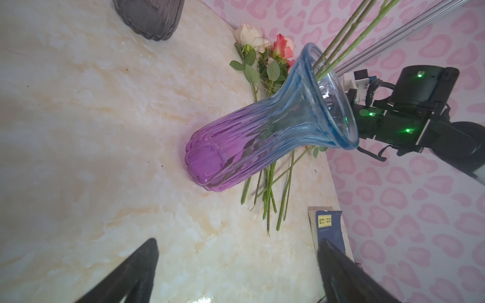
If the two objects were slid sideways until they lined up along the camera's line of sight, which would be blocked from view, the purple-blue vase @ (305, 115) or the blue book @ (324, 219)?
[A] the purple-blue vase [B] the blue book
B
If you cut the photo in half but wanted to keep the blue book @ (324, 219), which half would you throw away, left or right?
[A] right [B] left
B
First claim: the white rose @ (248, 35) is nearer the camera than the purple-blue vase @ (305, 115). Second claim: the purple-blue vase @ (305, 115) is nearer the camera than the white rose @ (248, 35). Which is false, the first claim or the second claim?
[A] the second claim [B] the first claim
B
If objects in the photo were listed from top to bottom, which of the purple-blue vase @ (305, 115) or the white rose @ (248, 35) would come later?
[A] the white rose [B] the purple-blue vase
B
Suppose the white rose @ (248, 35) stays put and the blue book @ (324, 219) gets nudged away from it. Seen from the camera, does the blue book @ (324, 219) slide right or left?
[A] left [B] right
B
